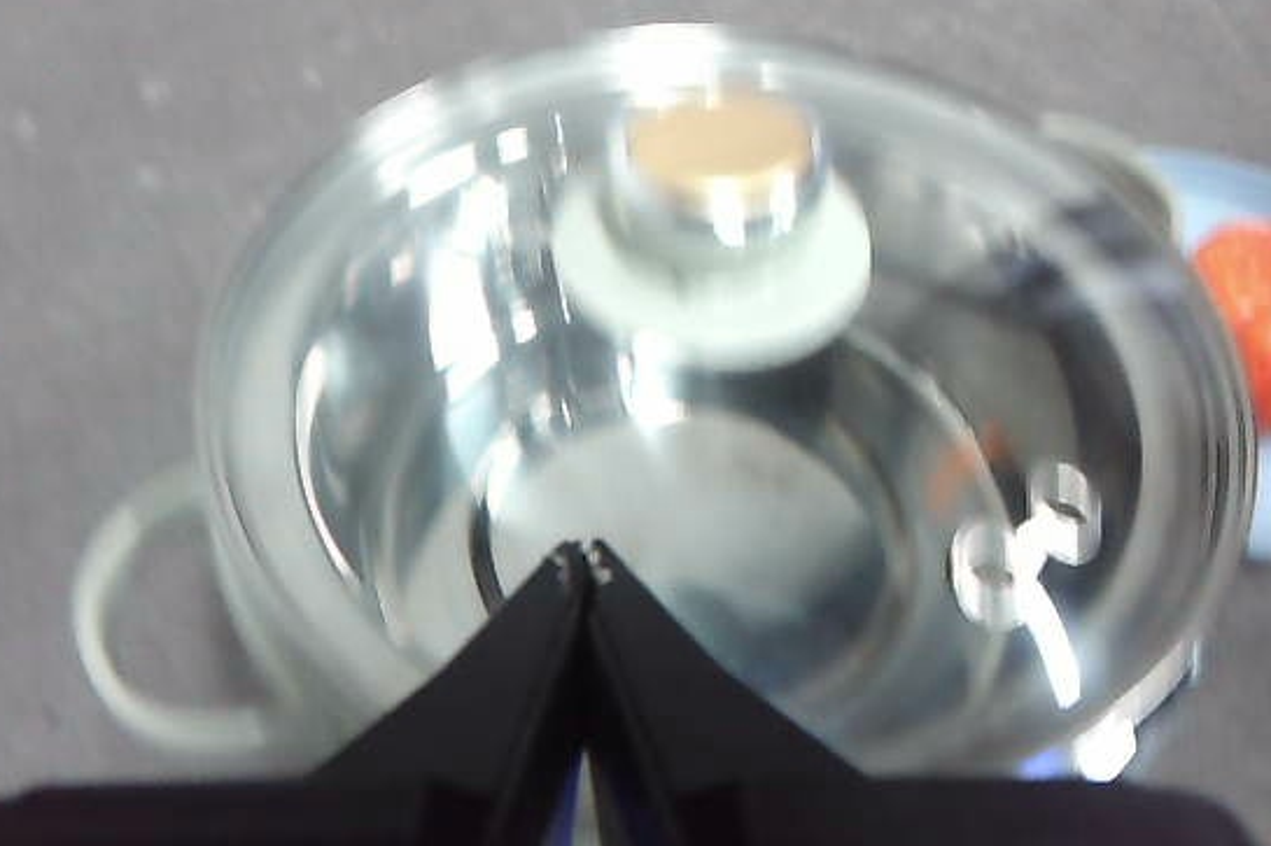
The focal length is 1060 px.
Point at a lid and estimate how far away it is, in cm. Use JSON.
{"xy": [763, 315], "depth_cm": 21.8}
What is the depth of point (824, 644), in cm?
33.3
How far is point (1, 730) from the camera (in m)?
0.337
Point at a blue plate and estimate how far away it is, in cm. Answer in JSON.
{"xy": [1220, 192], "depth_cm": 45.4}
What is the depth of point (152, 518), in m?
0.246
